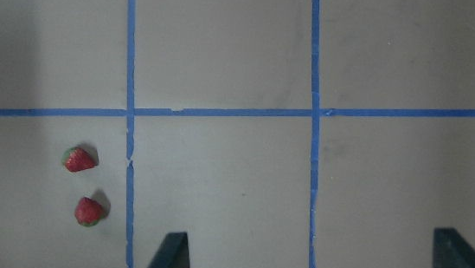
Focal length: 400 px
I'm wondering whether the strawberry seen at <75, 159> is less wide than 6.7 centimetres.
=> yes
